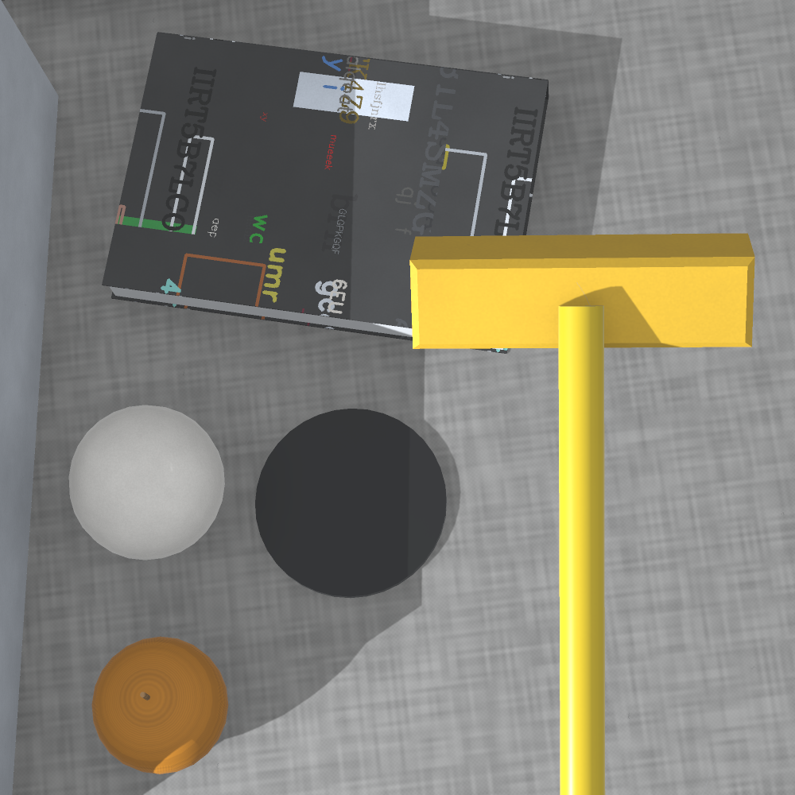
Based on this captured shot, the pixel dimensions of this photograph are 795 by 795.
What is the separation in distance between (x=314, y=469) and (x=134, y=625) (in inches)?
4.49

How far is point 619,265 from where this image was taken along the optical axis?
20.44 inches

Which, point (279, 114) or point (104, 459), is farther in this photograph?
point (279, 114)

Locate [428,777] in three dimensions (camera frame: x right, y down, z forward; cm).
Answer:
(1.4, 17.7, 92.5)

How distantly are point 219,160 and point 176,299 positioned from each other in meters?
0.07

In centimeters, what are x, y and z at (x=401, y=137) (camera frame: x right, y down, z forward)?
(0.2, -12.9, 98.8)

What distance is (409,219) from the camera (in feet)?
3.20

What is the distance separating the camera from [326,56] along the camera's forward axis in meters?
1.00

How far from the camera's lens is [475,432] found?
3.174ft

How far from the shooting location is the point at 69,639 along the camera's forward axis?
3.139 ft

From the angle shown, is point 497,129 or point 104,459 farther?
point 497,129

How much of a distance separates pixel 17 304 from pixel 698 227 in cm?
33.5

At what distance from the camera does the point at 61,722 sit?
946mm

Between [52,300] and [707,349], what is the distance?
328mm

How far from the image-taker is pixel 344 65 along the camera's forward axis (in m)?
1.00

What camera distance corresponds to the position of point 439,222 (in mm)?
975
